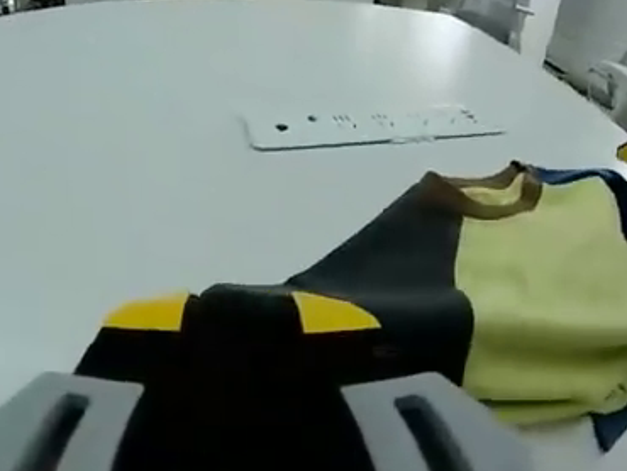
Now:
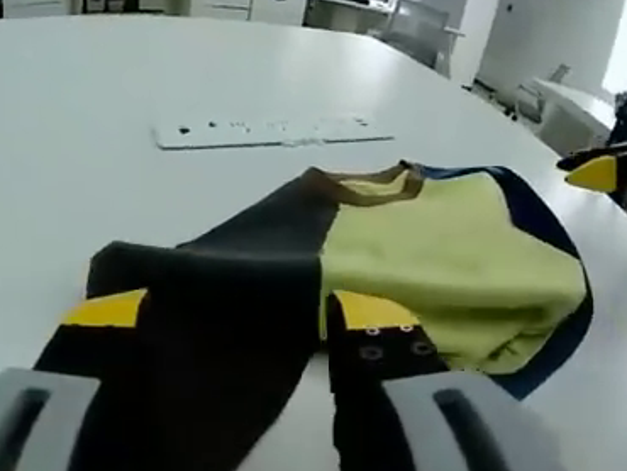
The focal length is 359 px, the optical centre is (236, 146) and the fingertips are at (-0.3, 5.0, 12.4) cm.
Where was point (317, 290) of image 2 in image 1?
[470, 334]
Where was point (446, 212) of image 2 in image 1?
[567, 226]
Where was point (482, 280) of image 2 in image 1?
[614, 314]
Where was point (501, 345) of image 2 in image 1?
[617, 385]
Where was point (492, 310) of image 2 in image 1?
[618, 348]
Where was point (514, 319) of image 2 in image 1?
out of view
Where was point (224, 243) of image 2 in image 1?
[346, 274]
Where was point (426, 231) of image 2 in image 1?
[554, 250]
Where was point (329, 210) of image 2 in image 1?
[454, 226]
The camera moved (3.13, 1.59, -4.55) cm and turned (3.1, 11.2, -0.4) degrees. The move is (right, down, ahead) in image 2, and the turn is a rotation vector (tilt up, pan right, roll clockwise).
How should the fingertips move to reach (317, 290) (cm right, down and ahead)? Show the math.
Match in image 1: (470, 334)
Lens distortion: too large to triangulate
Depth by eye ~ 16.7 cm
Right of the camera ~ 4.1 cm
Down from the camera ~ 7.3 cm
Offset = (right, down, depth) - fingertips = (4.1, 7.3, 16.7) - (-0.3, 5.0, 12.4) = (4.4, 2.3, 4.3) cm
Between the fingers? no
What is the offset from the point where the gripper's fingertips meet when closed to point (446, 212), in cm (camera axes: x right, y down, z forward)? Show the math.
Match in image 1: (567, 226)
Lens distortion: too large to triangulate
Depth by eye ~ 25.1 cm
Right of the camera ~ 17.0 cm
Down from the camera ~ 5.4 cm
Offset = (right, down, depth) - fingertips = (17.0, 5.4, 25.1) - (-0.3, 5.0, 12.4) = (17.3, 0.4, 12.7) cm
Between the fingers? no
